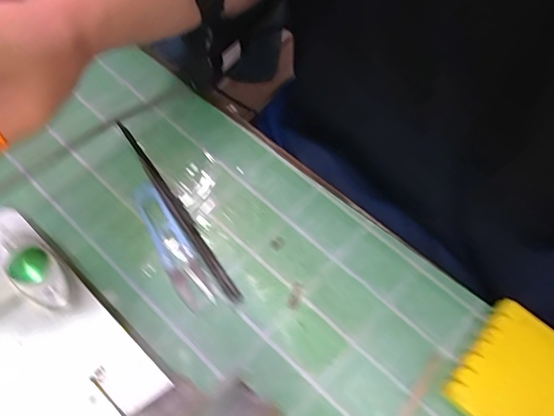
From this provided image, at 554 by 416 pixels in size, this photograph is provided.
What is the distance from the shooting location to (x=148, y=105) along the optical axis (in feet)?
1.19

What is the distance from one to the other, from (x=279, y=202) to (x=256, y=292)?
0.248 ft

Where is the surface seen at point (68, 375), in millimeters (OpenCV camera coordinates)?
(-128, 103, 263)

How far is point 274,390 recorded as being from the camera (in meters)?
0.28

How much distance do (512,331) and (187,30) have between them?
0.32m

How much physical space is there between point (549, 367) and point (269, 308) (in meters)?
0.18

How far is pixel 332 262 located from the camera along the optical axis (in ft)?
1.09

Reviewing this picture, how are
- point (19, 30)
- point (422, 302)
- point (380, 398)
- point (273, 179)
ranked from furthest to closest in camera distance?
point (273, 179) > point (422, 302) > point (380, 398) > point (19, 30)

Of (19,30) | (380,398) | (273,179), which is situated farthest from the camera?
(273,179)

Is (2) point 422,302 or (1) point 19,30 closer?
(1) point 19,30

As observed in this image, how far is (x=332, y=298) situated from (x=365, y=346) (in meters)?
0.04

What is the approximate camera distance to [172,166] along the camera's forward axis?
35.1 cm

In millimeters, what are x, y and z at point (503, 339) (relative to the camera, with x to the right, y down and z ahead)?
(148, 86, 299)

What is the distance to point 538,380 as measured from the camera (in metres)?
0.29

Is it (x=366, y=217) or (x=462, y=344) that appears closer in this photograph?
(x=462, y=344)

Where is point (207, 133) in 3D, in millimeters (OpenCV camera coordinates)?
(-61, -65, 383)

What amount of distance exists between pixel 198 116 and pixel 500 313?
280mm

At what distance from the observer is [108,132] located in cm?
34.9

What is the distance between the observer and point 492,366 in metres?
0.29

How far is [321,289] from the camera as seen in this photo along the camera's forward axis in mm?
323

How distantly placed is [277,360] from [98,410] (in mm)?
115

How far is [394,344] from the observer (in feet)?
1.01

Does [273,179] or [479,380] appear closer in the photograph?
[479,380]
